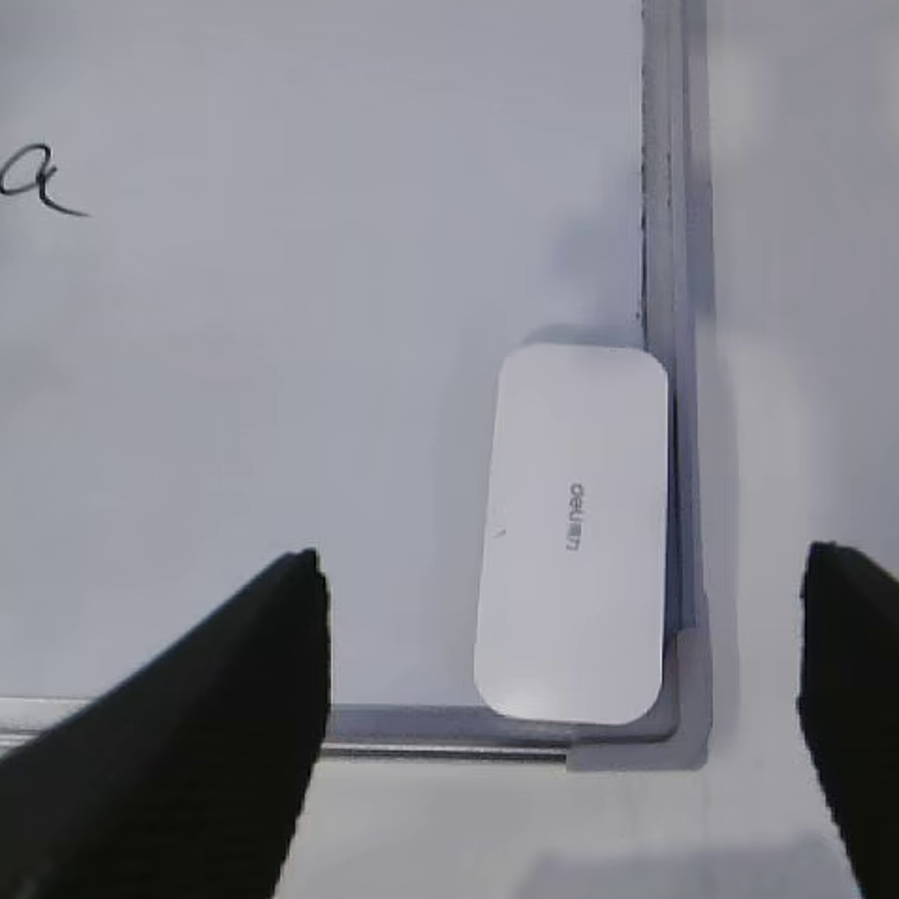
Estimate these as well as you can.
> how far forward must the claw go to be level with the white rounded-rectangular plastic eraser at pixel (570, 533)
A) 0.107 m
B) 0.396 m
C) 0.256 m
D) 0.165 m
D
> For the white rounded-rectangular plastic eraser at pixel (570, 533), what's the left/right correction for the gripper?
right 0.006 m
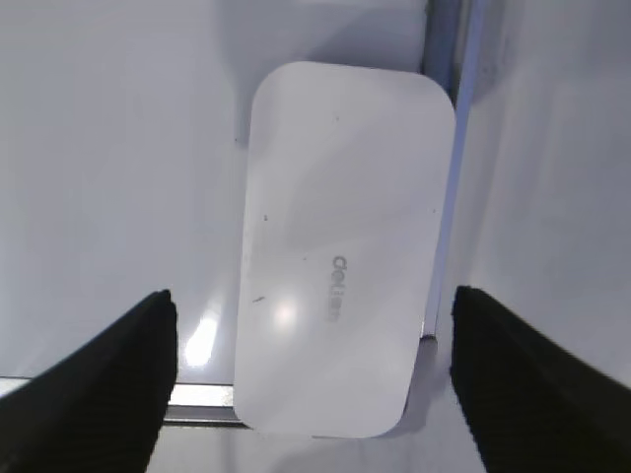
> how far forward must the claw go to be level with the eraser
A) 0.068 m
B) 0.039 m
B
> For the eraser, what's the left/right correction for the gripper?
right 0.009 m
